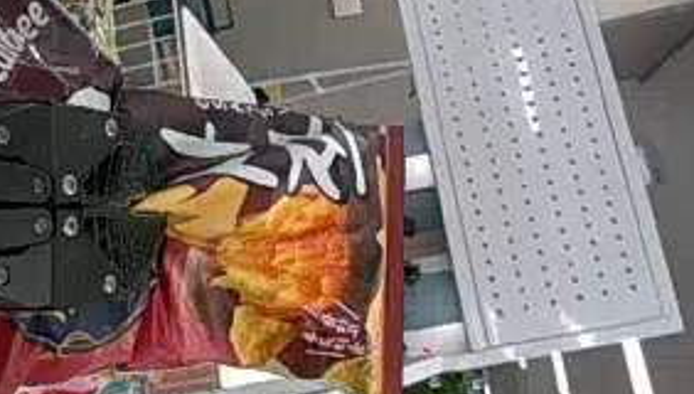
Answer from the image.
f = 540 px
(1) Depth of the spot at pixel (604, 217) from the viewer?
A) 811 mm B) 496 mm C) 1326 mm D) 2170 mm
Solution: B)
(2) What's the camera depth reading for the spot at pixel (458, 235)?
A) 111 mm B) 306 mm C) 185 mm D) 507 mm
Solution: D)
(3) Camera distance of the spot at pixel (567, 75)?
A) 309 mm B) 1657 mm C) 541 mm D) 947 mm
Solution: C)
